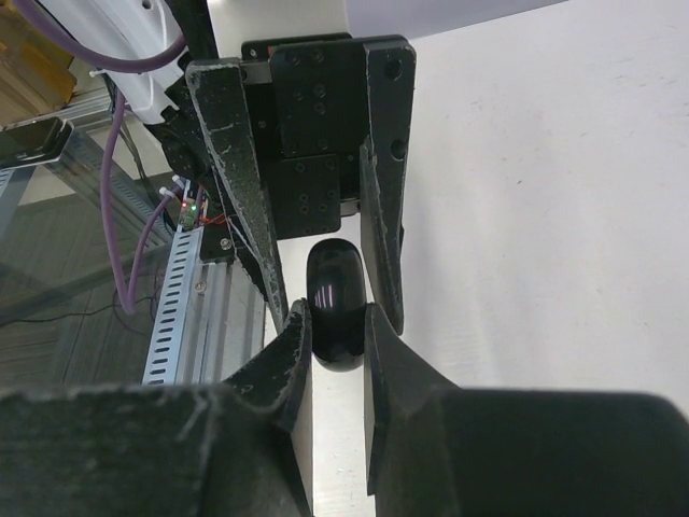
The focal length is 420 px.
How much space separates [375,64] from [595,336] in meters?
0.290

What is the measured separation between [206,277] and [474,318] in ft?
0.955

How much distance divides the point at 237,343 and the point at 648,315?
0.365 m

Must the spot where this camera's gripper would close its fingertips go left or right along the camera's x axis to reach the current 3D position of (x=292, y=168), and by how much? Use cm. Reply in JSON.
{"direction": "left", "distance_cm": 2.5}

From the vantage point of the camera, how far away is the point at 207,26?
22.8 centimetres

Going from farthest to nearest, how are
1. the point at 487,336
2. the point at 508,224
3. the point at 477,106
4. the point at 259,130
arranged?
the point at 477,106, the point at 508,224, the point at 487,336, the point at 259,130

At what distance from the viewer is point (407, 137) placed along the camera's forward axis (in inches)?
7.19

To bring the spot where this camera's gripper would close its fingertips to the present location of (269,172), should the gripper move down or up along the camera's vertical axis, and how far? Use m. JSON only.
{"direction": "up", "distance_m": 0.060}

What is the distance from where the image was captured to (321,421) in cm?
35.5

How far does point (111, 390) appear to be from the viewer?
0.113 feet

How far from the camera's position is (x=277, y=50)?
0.552ft

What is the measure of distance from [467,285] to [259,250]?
25.9 centimetres

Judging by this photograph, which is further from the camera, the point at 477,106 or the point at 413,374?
the point at 477,106

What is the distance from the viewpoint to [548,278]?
0.370 meters

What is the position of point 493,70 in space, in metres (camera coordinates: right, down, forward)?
(0.184, -0.238, 0.520)

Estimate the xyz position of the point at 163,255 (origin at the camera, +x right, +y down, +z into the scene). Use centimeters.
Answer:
(-23.2, -0.7, 52.8)

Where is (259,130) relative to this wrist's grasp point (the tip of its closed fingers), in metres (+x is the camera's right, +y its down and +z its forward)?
(-0.037, -0.076, 0.038)

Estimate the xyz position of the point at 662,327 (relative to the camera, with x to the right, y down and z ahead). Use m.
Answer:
(0.250, 0.052, 0.327)

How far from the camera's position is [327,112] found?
188 mm

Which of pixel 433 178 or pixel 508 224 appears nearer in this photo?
pixel 508 224

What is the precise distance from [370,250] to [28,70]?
2.601 ft

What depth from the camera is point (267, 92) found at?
18.0 cm

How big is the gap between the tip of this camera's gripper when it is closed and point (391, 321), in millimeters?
37

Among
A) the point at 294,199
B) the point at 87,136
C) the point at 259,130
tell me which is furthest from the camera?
the point at 87,136

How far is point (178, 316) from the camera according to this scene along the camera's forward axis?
1.490 ft

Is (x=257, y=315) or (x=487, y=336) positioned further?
(x=257, y=315)

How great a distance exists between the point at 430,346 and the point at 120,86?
0.356 meters
